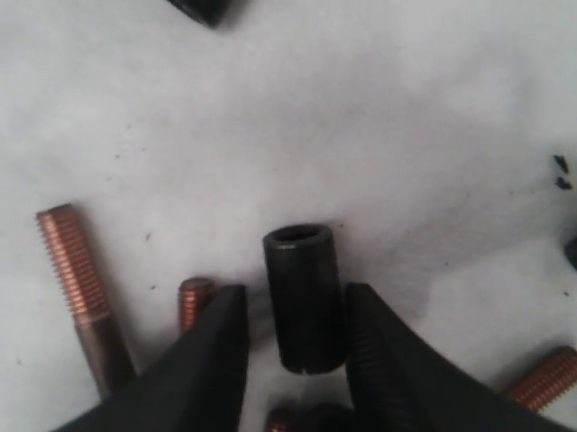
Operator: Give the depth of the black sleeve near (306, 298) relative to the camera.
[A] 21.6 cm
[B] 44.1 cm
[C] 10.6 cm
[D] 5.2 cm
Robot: [C] 10.6 cm
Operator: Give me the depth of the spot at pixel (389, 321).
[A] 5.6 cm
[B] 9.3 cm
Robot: [B] 9.3 cm
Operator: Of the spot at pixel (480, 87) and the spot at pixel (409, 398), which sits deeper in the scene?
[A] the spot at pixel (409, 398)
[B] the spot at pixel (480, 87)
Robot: [B] the spot at pixel (480, 87)
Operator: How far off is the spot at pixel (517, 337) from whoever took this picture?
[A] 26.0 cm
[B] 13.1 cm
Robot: [B] 13.1 cm
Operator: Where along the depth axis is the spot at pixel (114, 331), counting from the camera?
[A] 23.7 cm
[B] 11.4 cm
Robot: [B] 11.4 cm
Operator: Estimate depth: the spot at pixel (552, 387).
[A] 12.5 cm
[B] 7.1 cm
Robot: [A] 12.5 cm
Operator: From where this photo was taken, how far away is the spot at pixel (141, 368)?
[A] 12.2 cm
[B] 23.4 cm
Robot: [A] 12.2 cm
